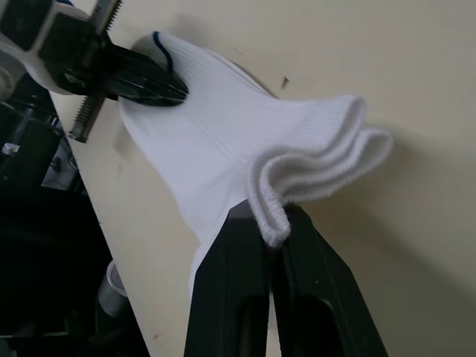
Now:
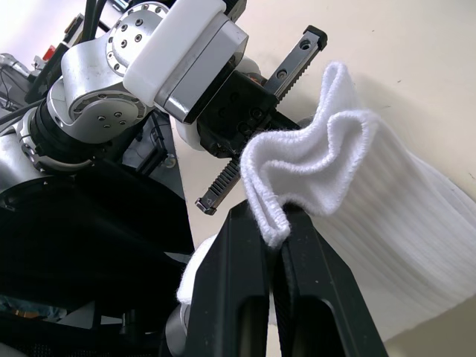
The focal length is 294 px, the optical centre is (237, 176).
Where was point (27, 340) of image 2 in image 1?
out of view
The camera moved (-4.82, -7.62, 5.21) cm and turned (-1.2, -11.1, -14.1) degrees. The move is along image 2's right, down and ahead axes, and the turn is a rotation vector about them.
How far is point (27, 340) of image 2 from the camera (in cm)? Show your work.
In image 1: out of view, so can't triangulate
Estimated depth ~ 36.0 cm
